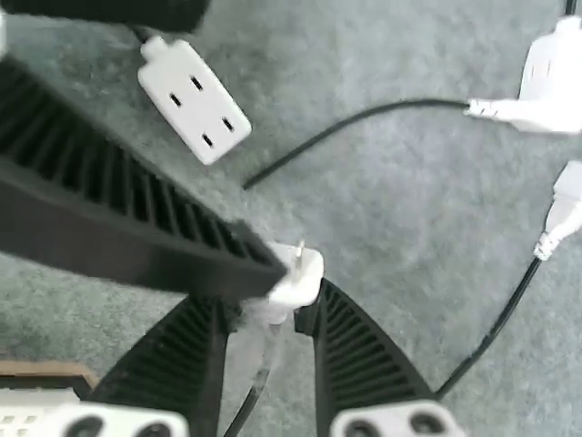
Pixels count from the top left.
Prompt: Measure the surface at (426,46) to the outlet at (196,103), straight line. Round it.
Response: ~13 cm

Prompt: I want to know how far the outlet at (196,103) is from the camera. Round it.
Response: ~19 cm

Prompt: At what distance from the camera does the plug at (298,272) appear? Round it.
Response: ~11 cm

